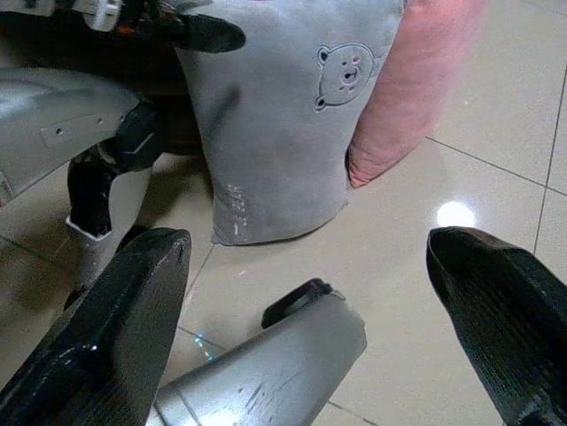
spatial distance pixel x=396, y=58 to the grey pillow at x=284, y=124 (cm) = 18.5
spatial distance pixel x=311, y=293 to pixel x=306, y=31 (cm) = 25.1
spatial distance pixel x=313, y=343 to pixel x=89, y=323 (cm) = 19.7
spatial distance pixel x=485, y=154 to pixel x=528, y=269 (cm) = 78.4
